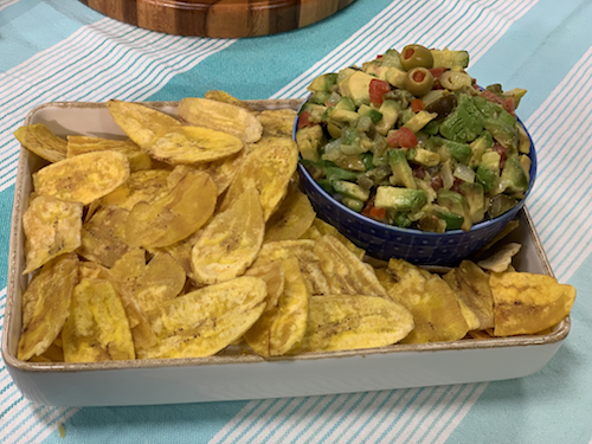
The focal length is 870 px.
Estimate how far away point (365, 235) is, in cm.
56.9
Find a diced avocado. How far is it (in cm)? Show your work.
Position in the image: (399, 199)
Edge pixels: (374, 198), (426, 200)
Apparent size = sqrt((426 - 374)^2 + (200 - 198)^2) = 52 px
Physical size ≈ 3.2 cm
Depth = focal length * physical size / apparent size = 870 * 3.2 / 52 = 53.5 cm
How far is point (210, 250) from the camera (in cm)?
54.9
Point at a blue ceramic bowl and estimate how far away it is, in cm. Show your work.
Position in the image: (406, 237)
Edge pixels: (316, 213), (491, 237)
Apparent size = sqrt((491 - 316)^2 + (237 - 213)^2) = 177 px
Physical size ≈ 11.5 cm
Depth = focal length * physical size / apparent size = 870 * 11.5 / 177 = 56.5 cm
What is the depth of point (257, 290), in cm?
51.5
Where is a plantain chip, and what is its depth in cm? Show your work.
Position in the image: (206, 319)
Edge pixels: (139, 353), (265, 290)
Apparent size = sqrt((265 - 139)^2 + (353 - 290)^2) = 141 px
Physical size ≈ 8.4 cm
Depth = focal length * physical size / apparent size = 870 * 8.4 / 141 = 51.8 cm
